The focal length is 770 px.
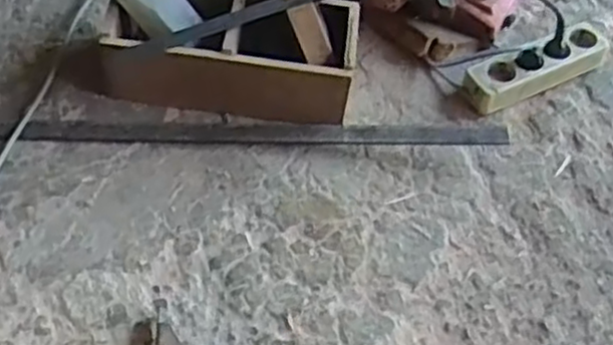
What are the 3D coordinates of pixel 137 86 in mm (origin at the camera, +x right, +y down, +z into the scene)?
(-206, -105, 948)

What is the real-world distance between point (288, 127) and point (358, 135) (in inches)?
3.41

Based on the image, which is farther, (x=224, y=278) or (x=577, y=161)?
(x=577, y=161)

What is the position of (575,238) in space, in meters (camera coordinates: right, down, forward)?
(0.313, 0.077, 0.899)

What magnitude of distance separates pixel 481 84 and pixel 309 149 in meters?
0.238

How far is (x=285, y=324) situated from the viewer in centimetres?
80.9

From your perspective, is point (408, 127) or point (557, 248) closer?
point (557, 248)

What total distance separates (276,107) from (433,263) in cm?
26.5

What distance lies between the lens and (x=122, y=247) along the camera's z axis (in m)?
0.851

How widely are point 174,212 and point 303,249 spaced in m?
0.154

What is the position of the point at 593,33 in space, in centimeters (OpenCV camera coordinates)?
(38.8, -18.8, 104.9)

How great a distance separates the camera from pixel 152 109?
96.7 centimetres

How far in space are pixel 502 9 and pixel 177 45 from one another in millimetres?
441

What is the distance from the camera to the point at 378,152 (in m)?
0.943

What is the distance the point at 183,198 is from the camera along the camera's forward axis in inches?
35.01

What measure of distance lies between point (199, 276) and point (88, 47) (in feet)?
1.147

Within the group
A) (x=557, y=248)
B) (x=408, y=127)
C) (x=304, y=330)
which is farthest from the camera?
(x=408, y=127)

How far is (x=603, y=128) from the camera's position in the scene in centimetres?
98.9

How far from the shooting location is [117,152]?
3.008ft

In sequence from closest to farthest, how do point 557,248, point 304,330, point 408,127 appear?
point 304,330, point 557,248, point 408,127

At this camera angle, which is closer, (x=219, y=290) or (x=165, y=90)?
(x=219, y=290)

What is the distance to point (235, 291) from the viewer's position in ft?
2.712

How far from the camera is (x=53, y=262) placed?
0.832 meters
